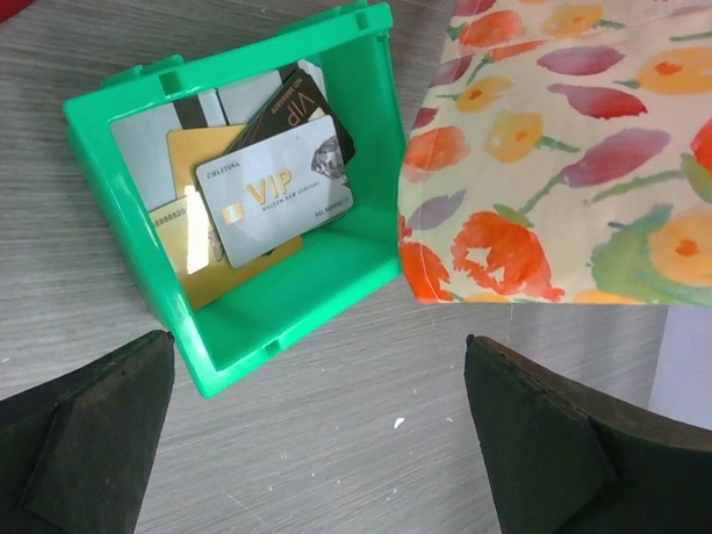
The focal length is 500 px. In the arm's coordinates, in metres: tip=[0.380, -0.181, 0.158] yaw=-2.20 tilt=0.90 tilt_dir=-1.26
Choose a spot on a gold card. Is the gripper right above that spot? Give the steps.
Gold card: at (208, 275)
Going straight down, the gripper lands at: (173, 281)
Offset right in the picture ≈ 0.017 m
Offset up in the picture ≈ 0.002 m
Picture right, in the arm's axes = (cos(yaw), sin(yaw)) = (cos(-2.20), sin(-2.20)) = (-0.589, -0.808)
Picture up, in the arm's axes = (-sin(yaw), cos(yaw)) = (0.808, -0.589)
Move = offset right × picture right + offset up × picture up = 0.017 × (-0.589, -0.808) + 0.002 × (0.808, -0.589) = (-0.008, -0.015) m
Target = tip + move = (0.380, -0.181) + (-0.008, -0.015) = (0.372, -0.196) m
Length of the move = √((-0.008)² + (-0.015)²) = 0.017 m
Lined up (within 0.02 m)? 0.017 < 0.02, so yes
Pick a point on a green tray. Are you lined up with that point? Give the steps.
Green tray: at (232, 336)
Going straight down, the gripper lands at: (173, 281)
Offset right in the picture ≈ 0.011 m
Offset up in the picture ≈ -0.019 m
Picture right, in the arm's axes = (cos(yaw), sin(yaw)) = (cos(-2.20), sin(-2.20)) = (-0.589, -0.808)
Picture up, in the arm's axes = (-sin(yaw), cos(yaw)) = (0.808, -0.589)
Move = offset right × picture right + offset up × picture up = 0.011 × (-0.589, -0.808) + (-0.019) × (0.808, -0.589) = (-0.022, 0.002) m
Target = tip + move = (0.380, -0.181) + (-0.022, 0.002) = (0.358, -0.179) m
Length of the move = √((-0.022)² + 0.002²) = 0.022 m
Lined up (within 0.02 m)? 0.022 ≥ 0.02, so no
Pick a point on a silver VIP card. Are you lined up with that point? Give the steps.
Silver VIP card: at (277, 190)
Going straight down, the gripper lands at: (173, 281)
Offset right in the picture ≈ 0.055 m
Offset up in the picture ≈ 0.044 m
Picture right, in the arm's axes = (cos(yaw), sin(yaw)) = (cos(-2.20), sin(-2.20)) = (-0.589, -0.808)
Picture up, in the arm's axes = (-sin(yaw), cos(yaw)) = (0.808, -0.589)
Move = offset right × picture right + offset up × picture up = 0.055 × (-0.589, -0.808) + 0.044 × (0.808, -0.589) = (0.003, -0.070) m
Target = tip + move = (0.380, -0.181) + (0.003, -0.070) = (0.383, -0.251) m
Length of the move = √(0.003² + (-0.070)²) = 0.070 m
Lined up (within 0.02 m)? 0.070 ≥ 0.02, so no
